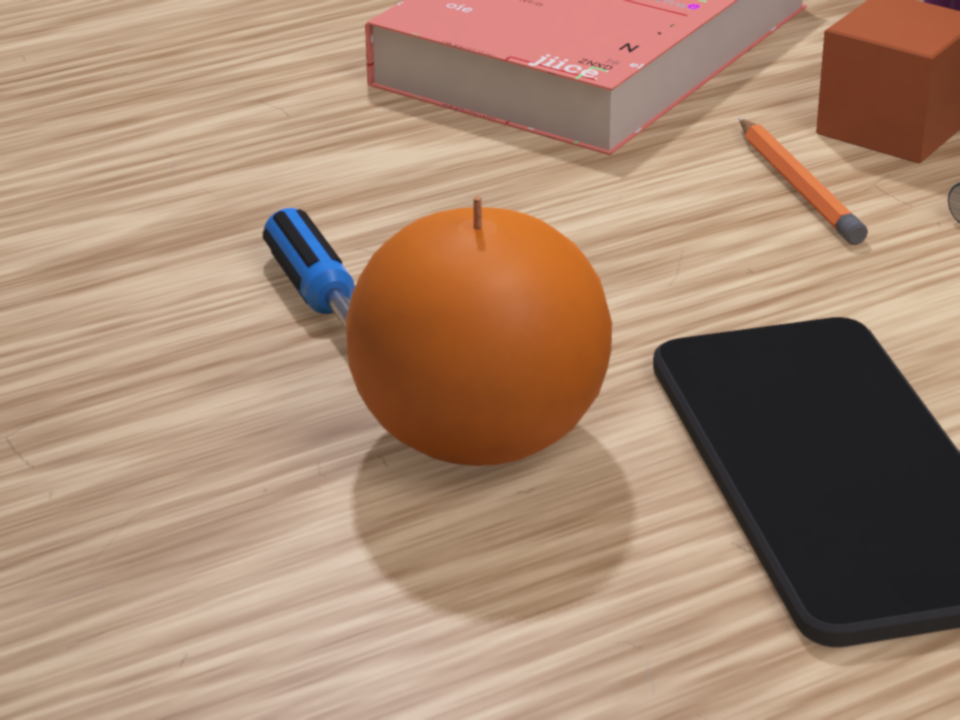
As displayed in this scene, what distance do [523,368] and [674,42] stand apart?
28.2cm

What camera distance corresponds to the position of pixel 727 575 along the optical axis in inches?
25.07

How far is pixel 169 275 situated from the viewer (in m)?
0.79

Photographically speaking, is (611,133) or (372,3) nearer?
(611,133)

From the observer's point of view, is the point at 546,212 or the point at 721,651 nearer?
the point at 721,651

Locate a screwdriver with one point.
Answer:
[309,262]

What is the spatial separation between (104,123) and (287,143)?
3.08 inches

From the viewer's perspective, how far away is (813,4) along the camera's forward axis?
3.228 ft

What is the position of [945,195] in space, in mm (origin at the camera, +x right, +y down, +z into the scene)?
(177, -63, 831)

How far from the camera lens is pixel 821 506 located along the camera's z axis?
2.135 ft

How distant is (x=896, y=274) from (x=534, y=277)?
0.19 m

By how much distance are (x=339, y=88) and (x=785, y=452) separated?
0.32 meters

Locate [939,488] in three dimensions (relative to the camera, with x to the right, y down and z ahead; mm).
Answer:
(138, 39, 658)

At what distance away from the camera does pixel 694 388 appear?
0.70 metres

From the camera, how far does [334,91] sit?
912 mm

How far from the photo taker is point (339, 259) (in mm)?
759

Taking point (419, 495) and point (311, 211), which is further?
point (311, 211)

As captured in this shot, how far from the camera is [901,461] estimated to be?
2.198 feet
